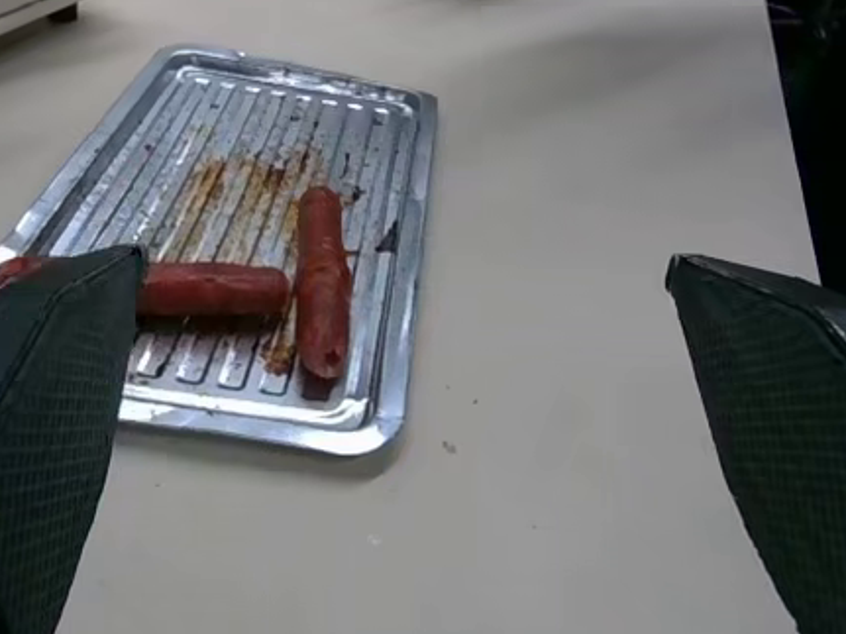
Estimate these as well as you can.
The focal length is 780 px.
what is distance of the tray at pixel [195, 167] to the camera
Reply in plain English. The distance between the lens and the tray at pixel [195, 167] is 321 millimetres.
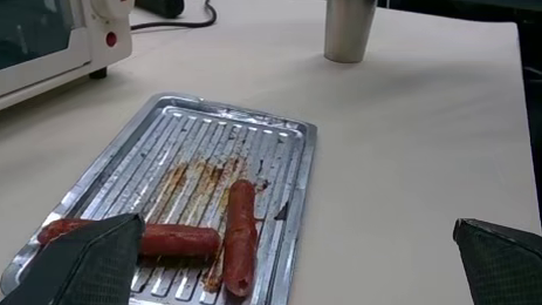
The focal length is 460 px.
what is distance of the tray at pixel [170, 167] to the camera
Reply in plain English. The distance between the lens and the tray at pixel [170, 167] is 322 millimetres.
